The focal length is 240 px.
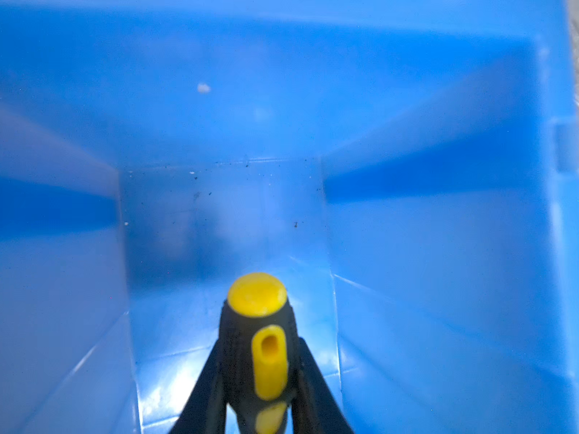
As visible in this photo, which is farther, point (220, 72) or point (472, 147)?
point (472, 147)

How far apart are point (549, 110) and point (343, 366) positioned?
0.527ft

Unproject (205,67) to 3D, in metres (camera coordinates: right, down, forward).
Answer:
(-0.019, -0.032, 0.054)

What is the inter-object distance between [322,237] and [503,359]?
3.88 inches

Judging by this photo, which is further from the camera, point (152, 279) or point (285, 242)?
point (285, 242)

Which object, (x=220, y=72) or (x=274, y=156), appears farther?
(x=274, y=156)

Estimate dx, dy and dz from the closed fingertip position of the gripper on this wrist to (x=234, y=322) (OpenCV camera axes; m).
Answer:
(-0.004, -0.022, -0.026)

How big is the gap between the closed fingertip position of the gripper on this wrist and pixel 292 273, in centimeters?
6.9

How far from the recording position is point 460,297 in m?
0.094

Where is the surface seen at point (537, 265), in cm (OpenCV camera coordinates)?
(6.6, 1.2, 7.4)

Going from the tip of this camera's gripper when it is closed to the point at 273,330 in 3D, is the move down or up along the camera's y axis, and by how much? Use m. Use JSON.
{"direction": "up", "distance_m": 0.021}

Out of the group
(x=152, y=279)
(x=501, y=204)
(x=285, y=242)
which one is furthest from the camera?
(x=285, y=242)

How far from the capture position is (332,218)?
0.536ft

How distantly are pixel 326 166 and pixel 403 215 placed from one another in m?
0.065

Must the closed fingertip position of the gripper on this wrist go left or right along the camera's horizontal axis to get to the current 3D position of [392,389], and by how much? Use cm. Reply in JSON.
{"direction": "right", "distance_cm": 6.4}

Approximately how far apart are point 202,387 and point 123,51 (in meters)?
0.075

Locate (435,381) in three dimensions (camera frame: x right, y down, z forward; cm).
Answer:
(6.0, 6.4, 10.9)

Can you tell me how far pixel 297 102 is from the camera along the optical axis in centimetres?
7.8

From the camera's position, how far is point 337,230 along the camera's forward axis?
0.161 m

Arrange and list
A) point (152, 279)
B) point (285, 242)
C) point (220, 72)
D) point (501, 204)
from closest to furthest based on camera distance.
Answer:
point (220, 72), point (501, 204), point (152, 279), point (285, 242)

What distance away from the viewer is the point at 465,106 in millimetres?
80

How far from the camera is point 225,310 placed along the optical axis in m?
0.072

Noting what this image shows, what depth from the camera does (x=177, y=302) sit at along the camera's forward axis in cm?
13.7

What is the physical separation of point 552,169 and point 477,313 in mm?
46

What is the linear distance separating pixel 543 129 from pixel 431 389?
3.91 inches

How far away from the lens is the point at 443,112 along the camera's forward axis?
0.281ft

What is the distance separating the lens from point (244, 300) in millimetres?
69
